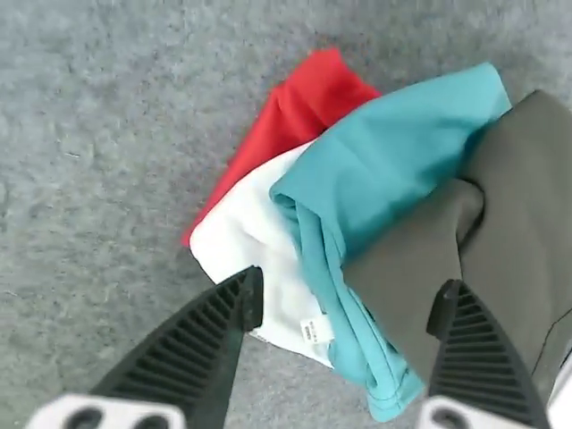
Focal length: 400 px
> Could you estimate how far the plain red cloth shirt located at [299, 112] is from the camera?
21.7 cm.
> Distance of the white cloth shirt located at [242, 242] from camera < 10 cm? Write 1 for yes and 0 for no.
0
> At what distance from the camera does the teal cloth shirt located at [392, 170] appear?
18.7 cm.
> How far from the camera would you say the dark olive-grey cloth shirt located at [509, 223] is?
17.7 cm.
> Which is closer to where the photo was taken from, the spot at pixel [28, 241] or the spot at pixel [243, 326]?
The spot at pixel [243, 326].
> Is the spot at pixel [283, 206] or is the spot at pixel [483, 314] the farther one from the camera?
The spot at pixel [283, 206].
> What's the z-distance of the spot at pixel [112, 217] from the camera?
23.6 cm.
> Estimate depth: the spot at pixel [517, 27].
24.5 cm.
